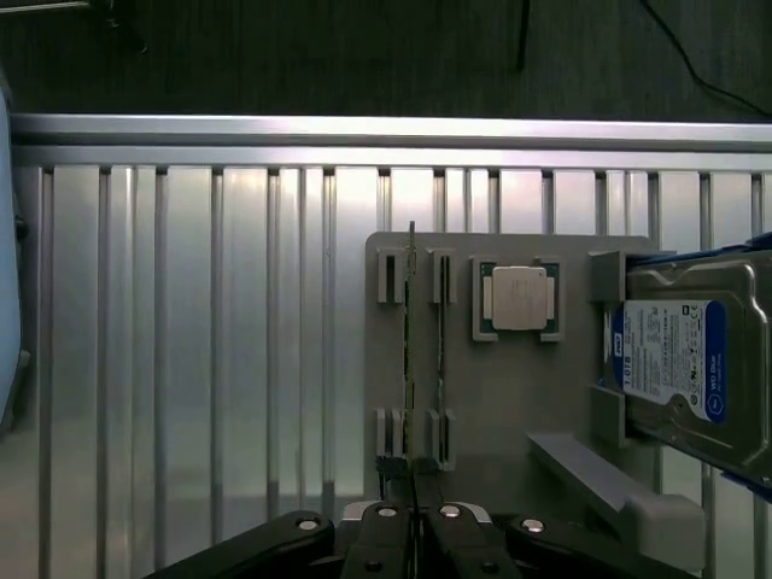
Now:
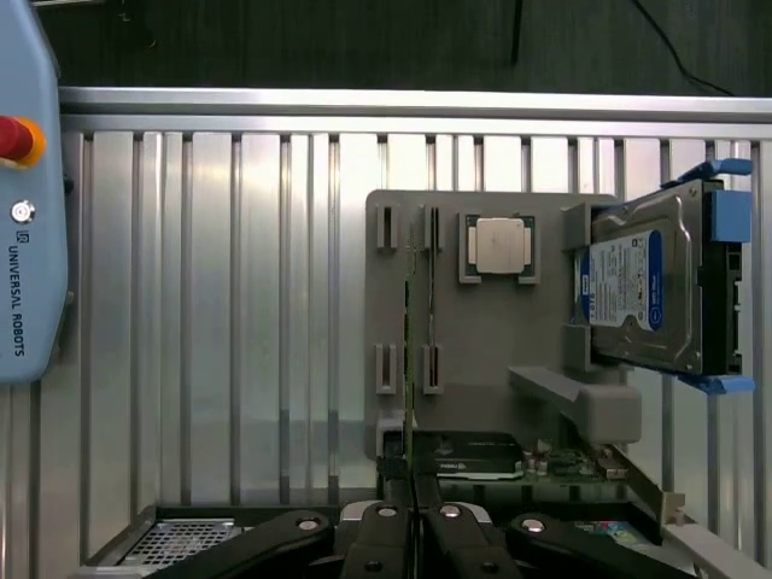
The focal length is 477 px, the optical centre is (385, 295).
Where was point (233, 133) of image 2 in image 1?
[214, 166]
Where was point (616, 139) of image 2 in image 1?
[650, 172]
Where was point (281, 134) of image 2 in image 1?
[269, 168]
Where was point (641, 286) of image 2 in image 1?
[694, 364]
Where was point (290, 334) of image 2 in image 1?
[279, 397]
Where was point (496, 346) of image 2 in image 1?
[514, 411]
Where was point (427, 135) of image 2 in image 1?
[435, 169]
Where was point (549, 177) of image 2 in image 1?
[574, 215]
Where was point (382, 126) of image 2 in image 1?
[385, 158]
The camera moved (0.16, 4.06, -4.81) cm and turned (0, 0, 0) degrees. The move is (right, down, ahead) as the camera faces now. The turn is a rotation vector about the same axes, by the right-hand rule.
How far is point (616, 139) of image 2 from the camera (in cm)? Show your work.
Match in image 1: (650, 172)
Lens distortion: small
Without the rotation = (650, 172) rotated by (0, 0, 0) degrees = (650, 172)
Parallax in x = 650 - 616 = 34 px
Pixels from centre = 650 - 385 = 265 px
Depth = (focal length * move right - pixels from centre * move ahead) / parallax = (477 * 0.16 - 265 * (-4.81)) / 34 = (76.32 - (-1274.65)) / 34 = 1350.97 / 34 = 39.7 cm
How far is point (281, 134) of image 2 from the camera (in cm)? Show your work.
Match in image 1: (269, 168)
Lens distortion: small
Without the rotation = (269, 168) rotated by (0, 0, 0) degrees = (269, 168)
Parallax in y = 168 - 134 = 34 px
Pixels from centre = 168 - 295 = -127 px
Depth = (focal length * move down - pixels from centre * move ahead) / parallax = (477 * 4.06 - (-127) * (-4.81)) / 34 = (1936.62 - 610.87) / 34 = 1325.75 / 34 = 39.0 cm
